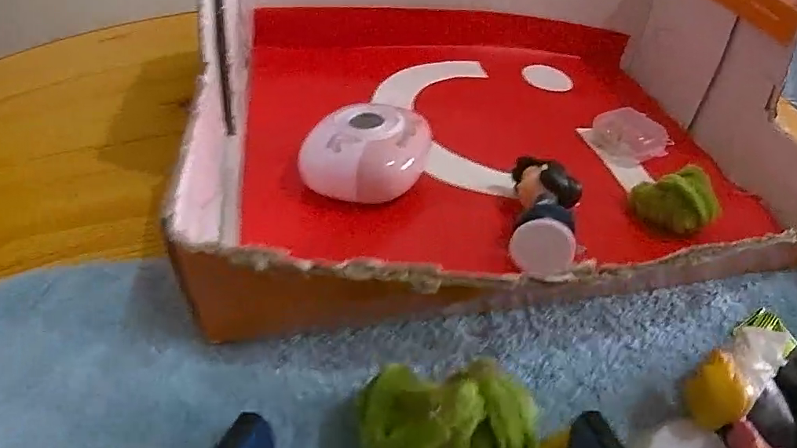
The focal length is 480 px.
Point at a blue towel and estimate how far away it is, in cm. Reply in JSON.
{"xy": [105, 376], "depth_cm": 12.6}
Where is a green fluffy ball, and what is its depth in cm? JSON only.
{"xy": [447, 424], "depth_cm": 10.7}
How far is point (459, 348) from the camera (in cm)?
15.0
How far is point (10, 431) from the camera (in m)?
0.107
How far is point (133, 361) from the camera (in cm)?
13.1
